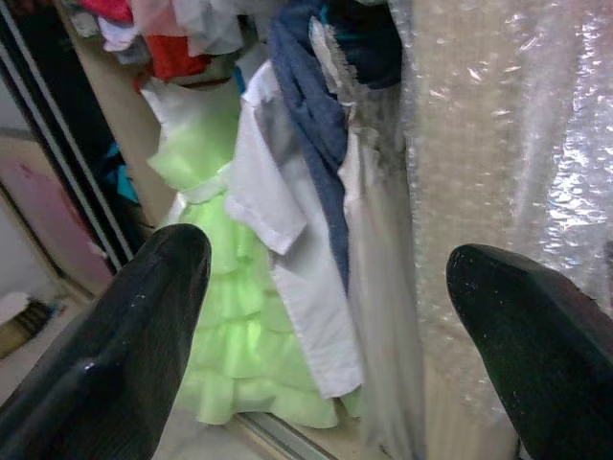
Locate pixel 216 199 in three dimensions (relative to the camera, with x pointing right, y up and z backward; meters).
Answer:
(-0.160, 0.054, -0.672)

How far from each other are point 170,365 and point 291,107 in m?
0.39

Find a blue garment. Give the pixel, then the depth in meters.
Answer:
(312, 114), 0.419 meters

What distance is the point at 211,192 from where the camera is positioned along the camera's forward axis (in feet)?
2.23

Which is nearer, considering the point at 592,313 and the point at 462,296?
the point at 592,313

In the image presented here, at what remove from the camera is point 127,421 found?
62 millimetres

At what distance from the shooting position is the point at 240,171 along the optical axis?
50.0 centimetres

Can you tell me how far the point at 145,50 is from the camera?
55.8cm

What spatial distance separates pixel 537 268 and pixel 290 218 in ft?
1.37

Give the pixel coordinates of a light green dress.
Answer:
(230,315)

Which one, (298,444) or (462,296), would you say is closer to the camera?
(462,296)

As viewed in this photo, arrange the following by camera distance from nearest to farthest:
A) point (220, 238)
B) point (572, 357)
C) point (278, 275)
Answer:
1. point (572, 357)
2. point (278, 275)
3. point (220, 238)

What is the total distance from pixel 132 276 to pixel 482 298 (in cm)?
7.4

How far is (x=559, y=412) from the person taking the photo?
0.06 meters

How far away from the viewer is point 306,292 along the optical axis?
529 mm

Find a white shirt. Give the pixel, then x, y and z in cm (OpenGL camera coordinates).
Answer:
(286, 230), at (-2.9, 0.0, -49.5)

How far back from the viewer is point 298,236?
1.633ft

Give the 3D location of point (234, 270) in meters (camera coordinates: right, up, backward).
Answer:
(-0.125, -0.066, -0.649)

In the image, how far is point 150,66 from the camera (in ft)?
1.95

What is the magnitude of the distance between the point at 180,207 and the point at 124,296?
2.212 feet
